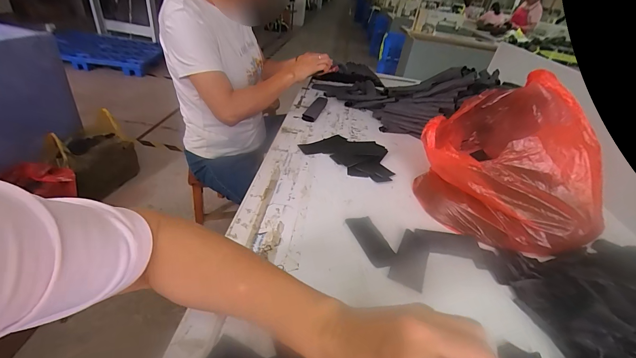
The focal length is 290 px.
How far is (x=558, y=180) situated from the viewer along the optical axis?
51.5 centimetres

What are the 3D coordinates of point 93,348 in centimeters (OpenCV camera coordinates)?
(-77.7, 58.5, 101.1)

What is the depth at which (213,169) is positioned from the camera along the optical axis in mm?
1003

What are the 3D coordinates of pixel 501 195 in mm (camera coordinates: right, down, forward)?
(335, 30, 534)

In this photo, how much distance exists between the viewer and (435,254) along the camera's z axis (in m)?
0.522

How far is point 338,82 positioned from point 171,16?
73.8 centimetres

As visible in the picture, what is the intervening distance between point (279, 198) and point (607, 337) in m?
0.536

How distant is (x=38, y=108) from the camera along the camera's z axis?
1381 millimetres

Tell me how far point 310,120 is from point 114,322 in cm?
104.4

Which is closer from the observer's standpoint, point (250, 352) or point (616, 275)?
point (250, 352)

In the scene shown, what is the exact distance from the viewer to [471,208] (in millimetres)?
577

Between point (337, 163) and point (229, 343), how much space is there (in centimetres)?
47.9

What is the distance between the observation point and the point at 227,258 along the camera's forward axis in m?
0.256

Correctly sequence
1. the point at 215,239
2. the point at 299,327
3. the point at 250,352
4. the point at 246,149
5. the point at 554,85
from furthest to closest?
the point at 246,149 > the point at 554,85 > the point at 250,352 > the point at 215,239 > the point at 299,327

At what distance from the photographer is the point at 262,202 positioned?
581 millimetres

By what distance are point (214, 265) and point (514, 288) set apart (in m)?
0.485

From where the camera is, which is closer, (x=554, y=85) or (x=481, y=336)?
(x=481, y=336)

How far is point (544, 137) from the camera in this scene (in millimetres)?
513

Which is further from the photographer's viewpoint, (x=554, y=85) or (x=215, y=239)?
(x=554, y=85)

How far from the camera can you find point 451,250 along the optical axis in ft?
1.768

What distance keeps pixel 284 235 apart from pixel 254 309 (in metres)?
0.276

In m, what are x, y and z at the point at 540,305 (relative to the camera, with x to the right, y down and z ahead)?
(0.342, 0.194, 0.449)

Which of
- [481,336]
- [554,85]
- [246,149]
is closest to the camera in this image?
[481,336]
